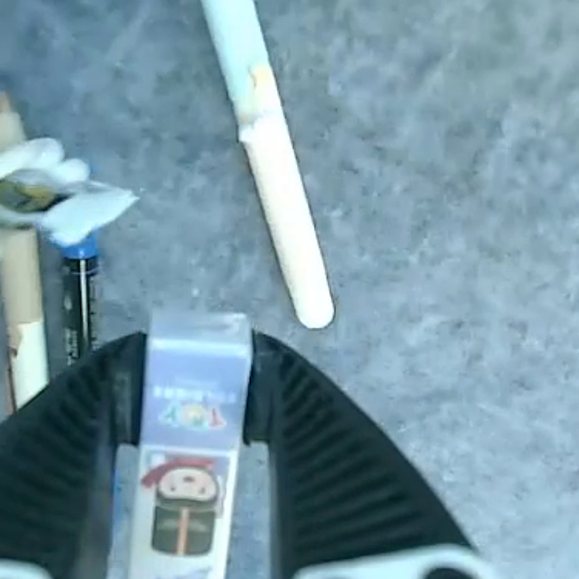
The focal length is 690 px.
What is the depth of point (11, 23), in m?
0.181
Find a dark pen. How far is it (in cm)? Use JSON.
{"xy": [79, 302], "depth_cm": 20.6}
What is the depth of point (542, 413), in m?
0.227
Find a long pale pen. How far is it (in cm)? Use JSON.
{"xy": [245, 100], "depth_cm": 17.7}
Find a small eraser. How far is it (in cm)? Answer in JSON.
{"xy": [182, 456], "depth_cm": 12.0}
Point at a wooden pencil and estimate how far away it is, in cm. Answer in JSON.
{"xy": [16, 302], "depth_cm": 20.5}
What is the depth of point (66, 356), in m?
0.216
